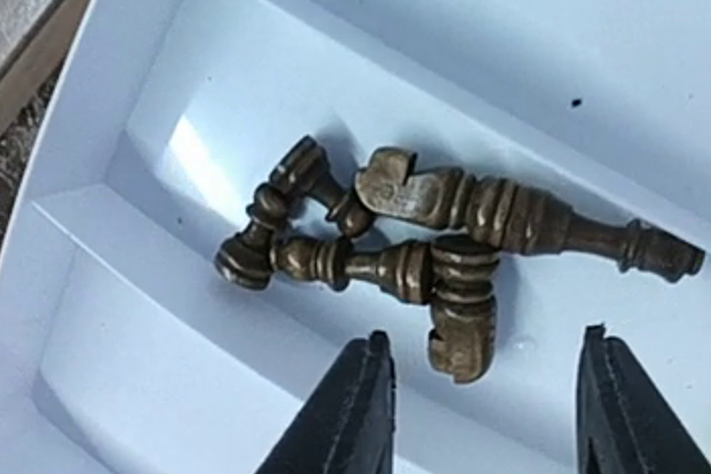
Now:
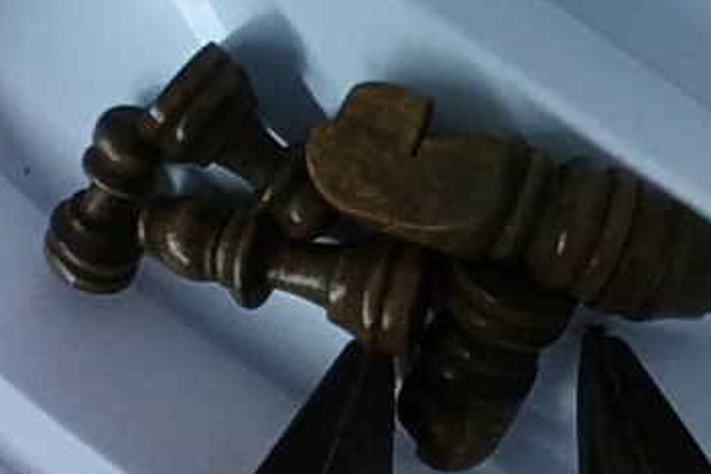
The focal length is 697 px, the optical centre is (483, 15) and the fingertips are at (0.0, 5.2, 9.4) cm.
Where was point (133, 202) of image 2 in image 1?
[272, 234]
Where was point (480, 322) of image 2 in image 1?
[453, 272]
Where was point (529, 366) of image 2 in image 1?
[487, 294]
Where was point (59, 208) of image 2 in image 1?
[228, 239]
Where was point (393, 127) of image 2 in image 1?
[395, 169]
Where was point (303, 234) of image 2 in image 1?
[355, 232]
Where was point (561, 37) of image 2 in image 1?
[472, 106]
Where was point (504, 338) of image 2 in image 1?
[465, 273]
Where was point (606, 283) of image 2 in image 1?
[503, 232]
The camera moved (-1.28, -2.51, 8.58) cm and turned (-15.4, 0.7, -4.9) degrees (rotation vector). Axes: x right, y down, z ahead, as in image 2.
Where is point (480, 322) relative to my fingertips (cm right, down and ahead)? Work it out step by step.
In image 1: (453, 272)
Lens distortion: large, but it mostly cancels out here
Corrected for the turn = (453, 272) rotated by (15.4, -0.7, 4.9) degrees = (434, 71)
Disparity in y = 71 - 322 = -251 px
Pixels from centre = 71 - 15 = 56 px
Depth = (focal length * move down - pixels from centre * move ahead) / disparity = (697 * (-2.51) - 56 * 8.58) / (-251) = (-1749.47 - 480.48) / (-251) = -2229.95 / (-251) = 8.9 cm
Right of the camera ≈ 0.0 cm
Down from the camera ≈ 4.2 cm
Offset = (right, down, depth) - fingertips = (0.0, 4.2, 8.9) - (0.0, 5.2, 9.4) = (0.0, -1.0, -0.5) cm
Is that point where the fingertips would close? maybe
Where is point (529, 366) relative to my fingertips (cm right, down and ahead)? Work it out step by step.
In image 1: (487, 294)
Lens distortion: large, but it mostly cancels out here
Corrected for the turn = (487, 294) rotated by (15.4, -0.7, 4.9) degrees = (464, 93)
Disparity in y = 93 - 366 = -273 px
Pixels from centre = 93 - 15 = 78 px
Depth = (focal length * move down - pixels from centre * move ahead) / disparity = (697 * (-2.51) - 78 * 8.58) / (-273) = (-1749.47 - 669.24) / (-273) = -2418.71 / (-273) = 8.9 cm
Right of the camera ≈ 0.6 cm
Down from the camera ≈ 4.9 cm
Offset = (right, down, depth) - fingertips = (0.6, 4.9, 8.9) - (0.0, 5.2, 9.4) = (0.6, -0.3, -0.5) cm
Is that point where the fingertips would close? yes
